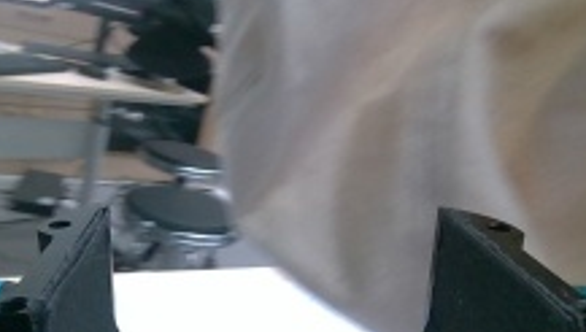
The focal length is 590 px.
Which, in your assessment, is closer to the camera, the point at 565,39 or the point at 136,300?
the point at 565,39

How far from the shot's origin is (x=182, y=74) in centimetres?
188.7

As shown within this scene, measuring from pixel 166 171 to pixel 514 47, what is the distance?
1.82m

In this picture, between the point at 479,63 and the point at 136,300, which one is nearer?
the point at 479,63

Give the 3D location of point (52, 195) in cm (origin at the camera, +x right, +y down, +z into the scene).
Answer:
(-101.9, 12.3, 237.7)

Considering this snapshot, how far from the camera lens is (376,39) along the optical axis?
0.599 ft

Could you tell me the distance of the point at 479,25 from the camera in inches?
6.52

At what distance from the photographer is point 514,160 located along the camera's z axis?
16.1 cm

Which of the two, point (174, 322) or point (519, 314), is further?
point (174, 322)

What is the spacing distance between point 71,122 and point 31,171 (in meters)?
0.71

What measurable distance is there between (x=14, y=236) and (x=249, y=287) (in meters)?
1.70

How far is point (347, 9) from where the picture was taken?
7.33 inches

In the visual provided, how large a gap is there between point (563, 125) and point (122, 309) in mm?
421

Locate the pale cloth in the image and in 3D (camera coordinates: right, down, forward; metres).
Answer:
[509, 87], at (0.055, -0.020, 0.163)

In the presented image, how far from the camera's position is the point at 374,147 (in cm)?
17.5

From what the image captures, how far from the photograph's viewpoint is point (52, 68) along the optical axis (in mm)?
1625

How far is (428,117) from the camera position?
0.17 m

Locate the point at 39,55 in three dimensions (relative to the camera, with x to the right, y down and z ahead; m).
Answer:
(-0.787, -0.345, 1.766)
